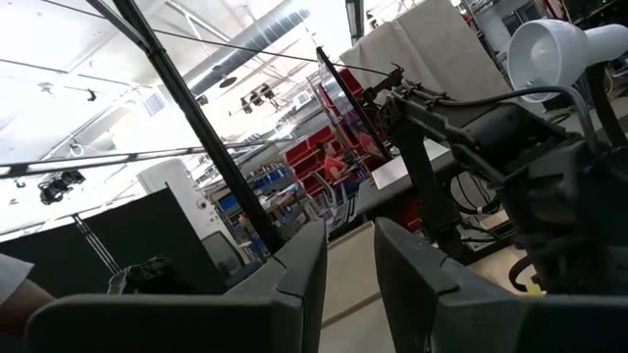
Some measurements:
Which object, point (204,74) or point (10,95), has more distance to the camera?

Point (204,74).

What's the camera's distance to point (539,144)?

0.30 m.

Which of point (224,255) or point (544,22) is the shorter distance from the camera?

Point (544,22).

